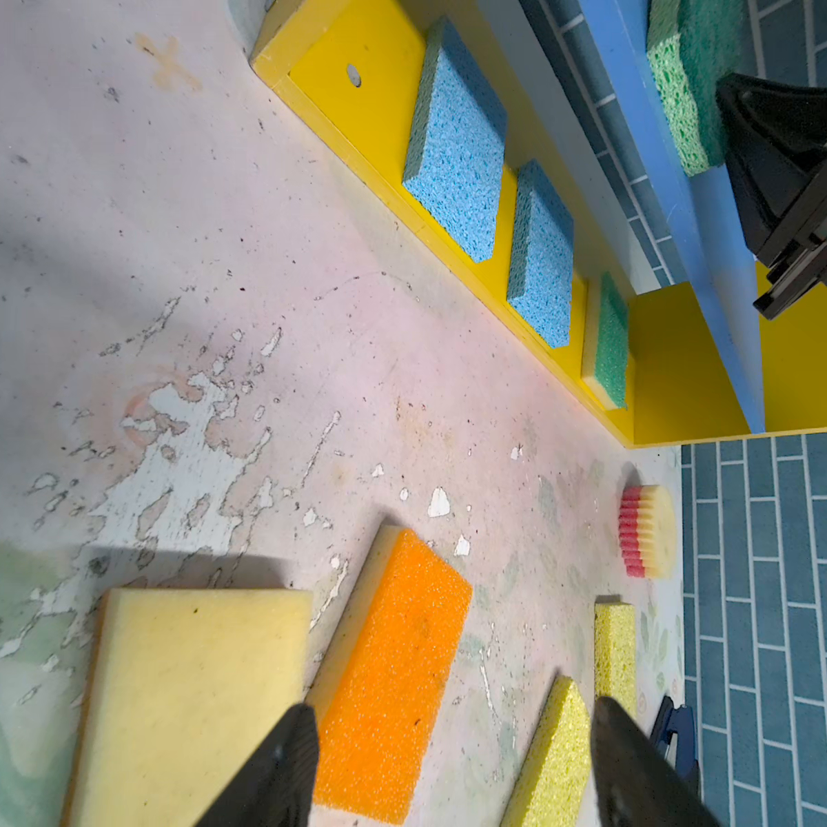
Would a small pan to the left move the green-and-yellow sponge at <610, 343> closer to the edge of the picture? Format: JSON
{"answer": "yes"}

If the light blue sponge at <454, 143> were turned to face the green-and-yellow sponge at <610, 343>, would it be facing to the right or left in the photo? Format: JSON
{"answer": "right"}

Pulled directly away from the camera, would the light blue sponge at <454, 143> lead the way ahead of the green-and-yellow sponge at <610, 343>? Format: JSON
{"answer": "no"}

